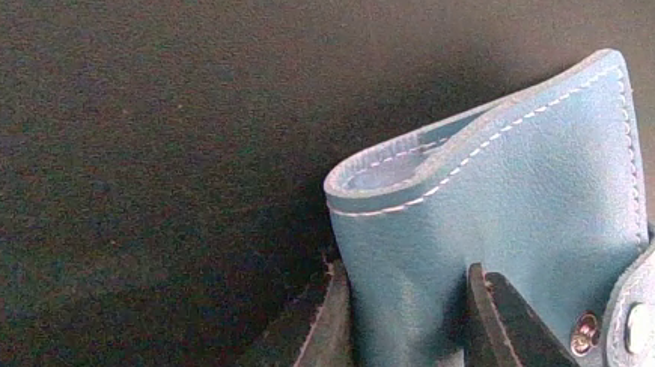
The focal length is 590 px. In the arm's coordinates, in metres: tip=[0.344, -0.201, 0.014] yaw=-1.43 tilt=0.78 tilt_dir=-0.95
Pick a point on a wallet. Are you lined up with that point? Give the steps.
Wallet: at (523, 184)
Where the gripper would land if lowered straight down: (406, 301)
Gap right in the image ≈ 0.017 m
Gap up in the image ≈ 0.019 m
Image right, in the arm's axes = (cos(yaw), sin(yaw)) = (cos(-1.43), sin(-1.43)) = (0.140, -0.990)
Image up, in the arm's axes = (-sin(yaw), cos(yaw)) = (0.990, 0.140)
Move = gap right × image right + gap up × image up = 0.017 × (0.140, -0.990) + 0.019 × (0.990, 0.140) = (0.021, -0.014) m
Target = tip + move = (0.344, -0.201) + (0.021, -0.014) = (0.365, -0.215) m
Length of the move = √(0.021² + (-0.014)²) = 0.025 m
Lined up (within 0.02 m)? 0.025 ≥ 0.02, so no
